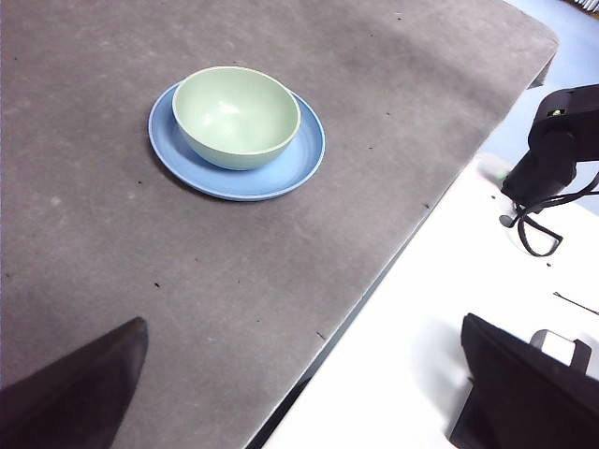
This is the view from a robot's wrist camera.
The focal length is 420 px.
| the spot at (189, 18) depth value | 63 cm |
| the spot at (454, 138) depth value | 60 cm |
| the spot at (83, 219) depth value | 41 cm |
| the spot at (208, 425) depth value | 34 cm |
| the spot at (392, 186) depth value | 53 cm |
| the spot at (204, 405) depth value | 34 cm |
